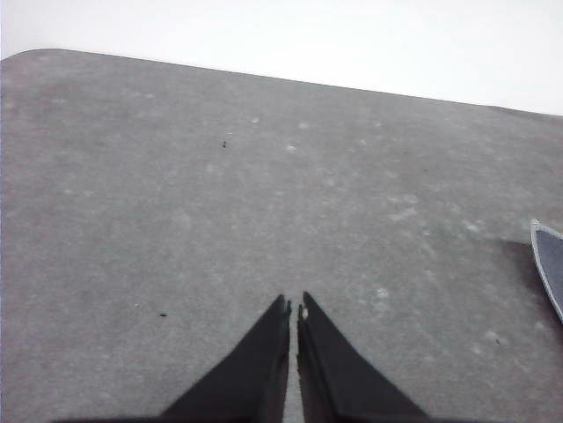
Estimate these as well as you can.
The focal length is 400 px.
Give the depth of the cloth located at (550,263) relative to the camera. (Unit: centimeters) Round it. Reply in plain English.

The estimated depth of the cloth located at (550,263) from the camera is 35 cm.

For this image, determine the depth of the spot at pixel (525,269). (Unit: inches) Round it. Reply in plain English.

Looking through the camera, the spot at pixel (525,269) is about 14 in away.

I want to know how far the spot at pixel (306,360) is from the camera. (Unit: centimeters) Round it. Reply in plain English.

The distance from the camera to the spot at pixel (306,360) is 9 cm.

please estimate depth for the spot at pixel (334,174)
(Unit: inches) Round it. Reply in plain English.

Seen from the camera, the spot at pixel (334,174) lies at a depth of 17 in.

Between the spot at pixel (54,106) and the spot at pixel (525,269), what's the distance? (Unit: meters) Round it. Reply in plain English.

In the real scene, the spot at pixel (54,106) and the spot at pixel (525,269) are separated by 0.53 m, point to point.

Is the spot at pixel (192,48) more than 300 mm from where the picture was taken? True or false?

True

